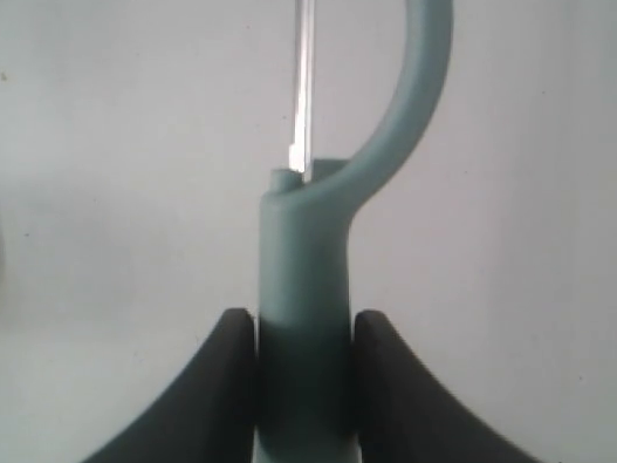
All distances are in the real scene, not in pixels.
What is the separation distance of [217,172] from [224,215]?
0.66 inches

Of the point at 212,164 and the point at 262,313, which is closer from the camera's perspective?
the point at 262,313

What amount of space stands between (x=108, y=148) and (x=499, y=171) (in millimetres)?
150

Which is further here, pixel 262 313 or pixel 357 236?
pixel 357 236

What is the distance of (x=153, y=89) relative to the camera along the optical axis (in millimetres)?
222

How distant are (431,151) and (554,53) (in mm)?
54

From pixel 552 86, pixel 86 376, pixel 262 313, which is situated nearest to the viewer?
pixel 262 313

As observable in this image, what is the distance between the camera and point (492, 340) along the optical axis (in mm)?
222

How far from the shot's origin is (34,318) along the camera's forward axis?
23.8 cm

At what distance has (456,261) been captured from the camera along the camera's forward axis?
8.64 inches

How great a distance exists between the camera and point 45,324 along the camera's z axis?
0.238m

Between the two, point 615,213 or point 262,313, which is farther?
point 615,213

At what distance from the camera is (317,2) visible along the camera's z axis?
0.212 metres

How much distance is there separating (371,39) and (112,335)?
155 millimetres

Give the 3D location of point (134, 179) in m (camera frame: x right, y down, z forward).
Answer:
(-0.069, -0.020, 0.227)

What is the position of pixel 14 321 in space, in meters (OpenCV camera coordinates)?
(-0.121, 0.037, 0.239)

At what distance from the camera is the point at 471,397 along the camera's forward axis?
0.740 feet

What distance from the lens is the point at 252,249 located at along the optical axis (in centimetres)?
22.6

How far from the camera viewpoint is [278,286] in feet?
0.371

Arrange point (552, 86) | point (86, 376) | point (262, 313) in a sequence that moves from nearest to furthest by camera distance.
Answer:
point (262, 313), point (552, 86), point (86, 376)

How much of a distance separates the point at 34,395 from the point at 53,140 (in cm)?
10.6

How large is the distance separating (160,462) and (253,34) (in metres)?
0.179

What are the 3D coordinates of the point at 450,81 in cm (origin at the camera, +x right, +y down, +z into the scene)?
(5.2, -5.5, 21.1)
